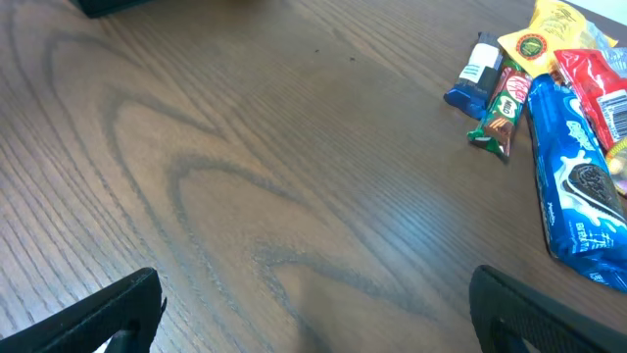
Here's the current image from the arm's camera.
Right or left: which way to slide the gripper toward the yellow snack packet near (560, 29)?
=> From what I can see, right.
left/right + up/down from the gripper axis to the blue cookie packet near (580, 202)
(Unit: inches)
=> Go 7.0 inches right and 1.2 inches down.
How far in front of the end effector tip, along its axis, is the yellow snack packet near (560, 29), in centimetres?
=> 29.8 centimetres forward.
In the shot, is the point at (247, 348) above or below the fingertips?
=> In the shot, the point at (247, 348) is below the fingertips.
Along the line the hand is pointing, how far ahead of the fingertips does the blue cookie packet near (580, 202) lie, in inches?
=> About 4.3 inches along the axis.
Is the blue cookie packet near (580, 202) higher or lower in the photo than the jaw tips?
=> In the photo, the blue cookie packet near (580, 202) appears higher than the jaw tips.
